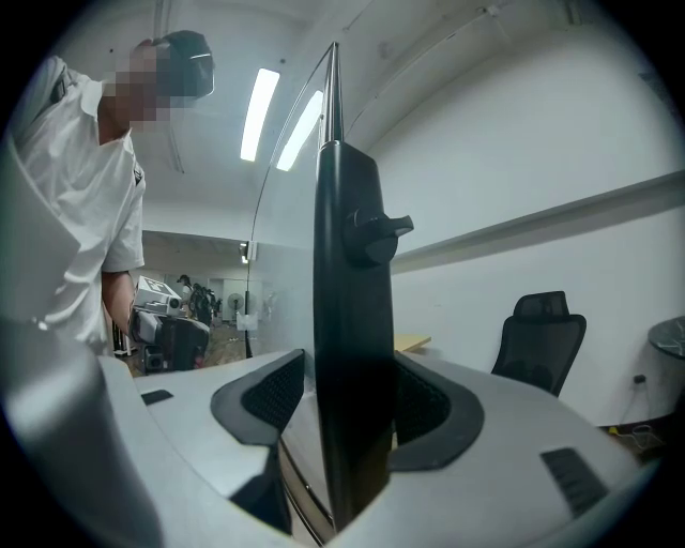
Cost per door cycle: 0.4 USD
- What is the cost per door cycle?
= The cost per door cycle is 0.4 USD.
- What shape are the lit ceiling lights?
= The lit ceiling lights are long, narrow rectangles.
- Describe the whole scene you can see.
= You are looking through a round fisheye view at an indoor room with white walls, with a glass door and its tall black lock or handle unit between your gripper's jaws. On the left, a person in a white shirt and dark cap holds a device, and other things are visible in the room behind. On the right there is a black office chair and part of a dark round table.
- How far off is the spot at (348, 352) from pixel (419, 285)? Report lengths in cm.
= 154
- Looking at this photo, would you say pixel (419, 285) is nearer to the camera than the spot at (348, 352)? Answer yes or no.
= no
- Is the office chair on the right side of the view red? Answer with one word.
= No
